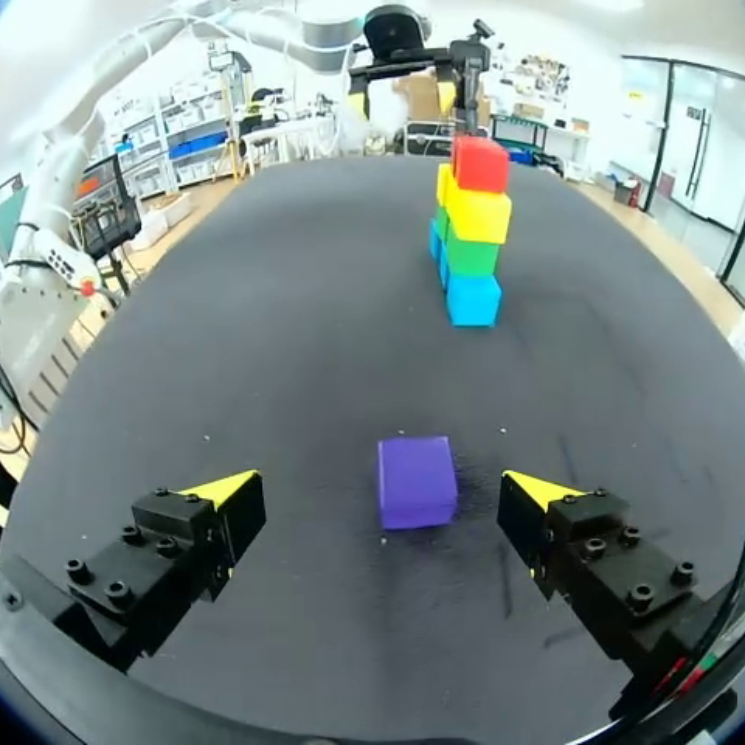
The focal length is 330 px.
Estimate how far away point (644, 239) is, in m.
2.290
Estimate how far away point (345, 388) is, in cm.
18.6
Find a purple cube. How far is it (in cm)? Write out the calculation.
Pixel: (418, 480)
Endpoints: (377, 483), (457, 483)
Size in the image = 457 - 377 = 80 px
Real size ≈ 3.0 cm
Depth = focal length · real size / size in the image = 330 · 3.0 / 80 = 12.4 cm
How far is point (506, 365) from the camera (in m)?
0.197
